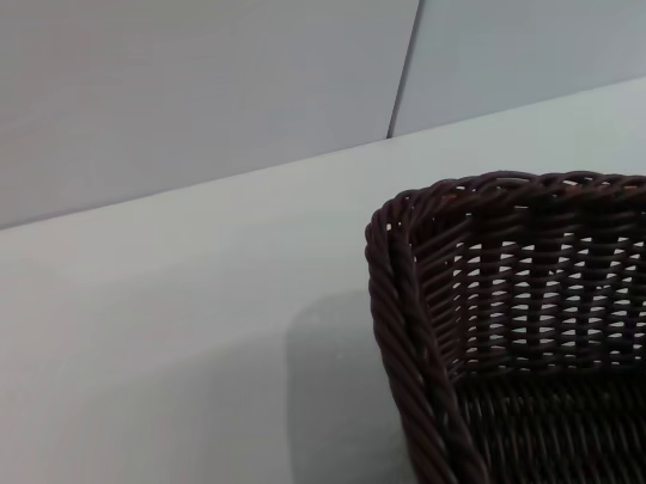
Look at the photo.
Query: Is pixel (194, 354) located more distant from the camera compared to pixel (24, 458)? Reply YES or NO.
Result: YES
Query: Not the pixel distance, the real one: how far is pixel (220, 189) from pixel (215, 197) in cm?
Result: Roughly 0.8 centimeters
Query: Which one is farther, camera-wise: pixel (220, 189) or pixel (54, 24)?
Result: Pixel (220, 189)
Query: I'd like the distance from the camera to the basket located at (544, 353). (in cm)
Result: Roughly 37.3 centimeters
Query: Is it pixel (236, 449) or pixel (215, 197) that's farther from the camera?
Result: Pixel (215, 197)
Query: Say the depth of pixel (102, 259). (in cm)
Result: Roughly 40.6 centimeters
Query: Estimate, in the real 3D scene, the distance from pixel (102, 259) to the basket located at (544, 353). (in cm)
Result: Roughly 24.2 centimeters
